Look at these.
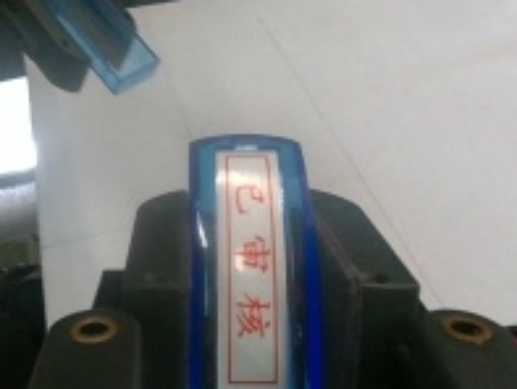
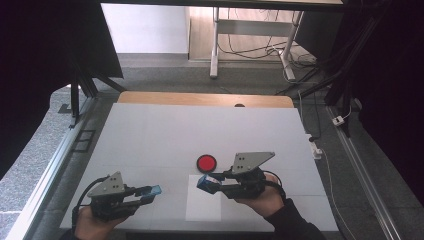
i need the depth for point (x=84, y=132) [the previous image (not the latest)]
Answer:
I'd say 0.389 metres.
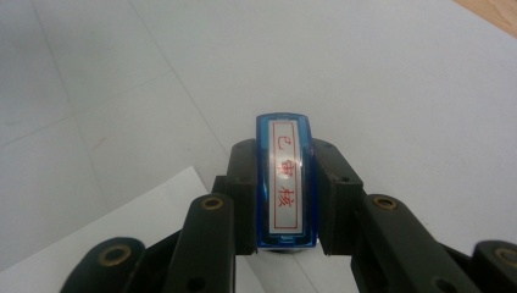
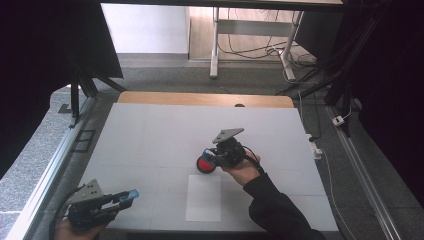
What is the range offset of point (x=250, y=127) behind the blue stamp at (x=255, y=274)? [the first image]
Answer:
0.313 metres farther.
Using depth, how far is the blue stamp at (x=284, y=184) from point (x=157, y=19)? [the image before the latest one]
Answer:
roughly 0.273 metres
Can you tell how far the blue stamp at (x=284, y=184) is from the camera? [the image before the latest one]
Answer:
Depth: 0.082 metres.
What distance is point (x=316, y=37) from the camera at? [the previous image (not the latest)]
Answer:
Approximately 0.265 metres.
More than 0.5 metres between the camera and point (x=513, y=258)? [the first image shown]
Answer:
No
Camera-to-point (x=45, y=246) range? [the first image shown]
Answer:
Looks like 0.321 metres.
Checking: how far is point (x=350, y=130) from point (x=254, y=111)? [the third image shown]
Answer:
I'd say 0.080 metres.
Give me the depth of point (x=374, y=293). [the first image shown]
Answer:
0.074 metres from the camera.
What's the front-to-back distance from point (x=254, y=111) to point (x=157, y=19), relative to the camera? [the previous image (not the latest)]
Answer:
Approximately 0.057 metres.
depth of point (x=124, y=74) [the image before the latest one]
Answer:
0.245 metres or so.
